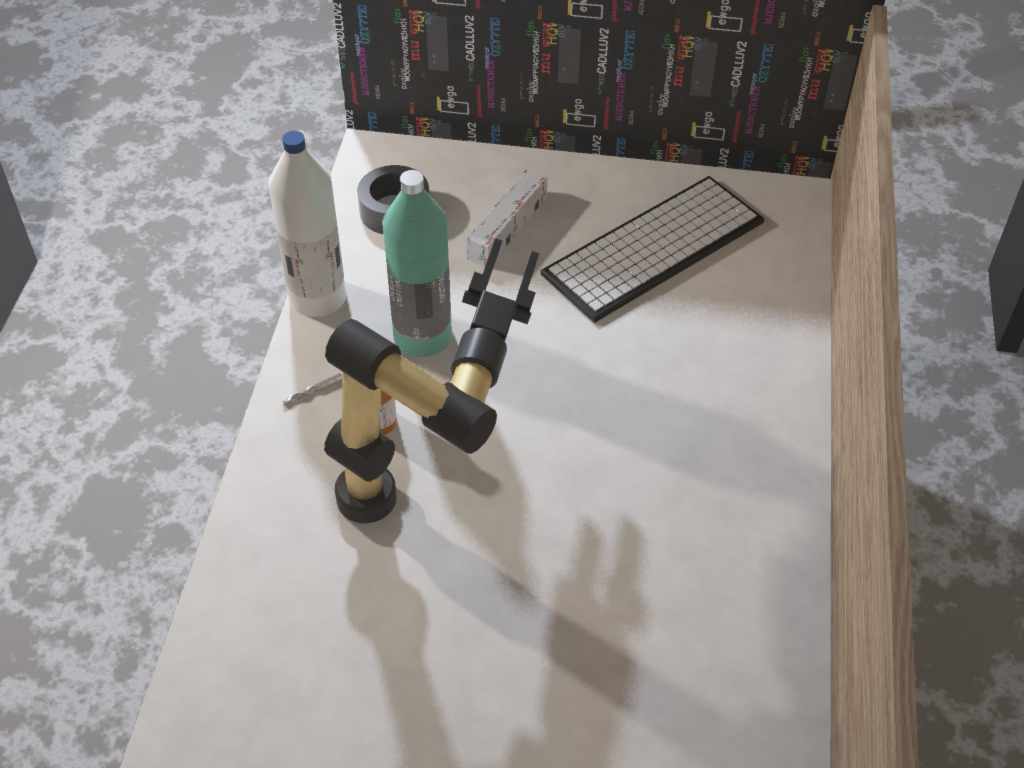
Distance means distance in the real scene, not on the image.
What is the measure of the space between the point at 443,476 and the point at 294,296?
1.267ft

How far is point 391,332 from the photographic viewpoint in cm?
202.7

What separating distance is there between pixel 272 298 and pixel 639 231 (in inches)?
46.22

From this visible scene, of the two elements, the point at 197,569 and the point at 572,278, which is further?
the point at 572,278

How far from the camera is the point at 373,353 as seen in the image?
1593 mm

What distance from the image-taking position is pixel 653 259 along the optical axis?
210.4 centimetres

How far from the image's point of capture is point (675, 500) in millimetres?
1834

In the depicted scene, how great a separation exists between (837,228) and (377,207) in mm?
720

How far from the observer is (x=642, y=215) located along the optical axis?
2.172 metres

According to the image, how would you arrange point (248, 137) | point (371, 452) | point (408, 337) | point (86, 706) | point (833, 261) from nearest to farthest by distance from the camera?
point (371, 452)
point (408, 337)
point (833, 261)
point (86, 706)
point (248, 137)

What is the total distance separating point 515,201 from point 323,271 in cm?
35.0

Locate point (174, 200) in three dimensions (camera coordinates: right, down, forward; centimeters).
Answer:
(-81.4, -44.2, 325.8)

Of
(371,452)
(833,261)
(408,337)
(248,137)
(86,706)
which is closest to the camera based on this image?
(371,452)

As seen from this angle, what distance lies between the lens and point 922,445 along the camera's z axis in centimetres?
279.3

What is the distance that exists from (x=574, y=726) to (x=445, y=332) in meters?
0.630

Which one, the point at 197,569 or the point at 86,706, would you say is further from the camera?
the point at 86,706

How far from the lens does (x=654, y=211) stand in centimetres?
217.4

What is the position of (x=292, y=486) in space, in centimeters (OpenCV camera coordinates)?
(-30.0, 14.0, 184.6)

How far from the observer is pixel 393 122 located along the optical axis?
2349 mm

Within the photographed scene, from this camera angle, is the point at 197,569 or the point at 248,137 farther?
the point at 248,137

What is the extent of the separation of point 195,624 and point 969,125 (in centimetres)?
253.4

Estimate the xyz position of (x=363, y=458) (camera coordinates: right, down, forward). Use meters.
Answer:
(-0.187, 0.094, 1.703)

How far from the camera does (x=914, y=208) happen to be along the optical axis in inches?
128.01
